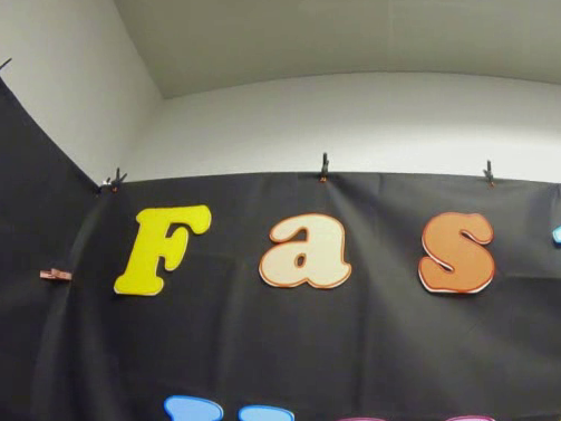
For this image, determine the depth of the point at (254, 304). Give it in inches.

Estimated at 33.1 inches.

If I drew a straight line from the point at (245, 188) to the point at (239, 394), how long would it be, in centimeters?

Just about 67.0 centimeters.

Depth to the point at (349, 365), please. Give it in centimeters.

Estimated at 68.4 centimeters.

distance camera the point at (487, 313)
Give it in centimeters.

Somewhere near 67.7 centimeters.

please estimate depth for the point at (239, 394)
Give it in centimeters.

I'd estimate 69.9 centimeters.

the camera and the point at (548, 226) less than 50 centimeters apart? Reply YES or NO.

NO.

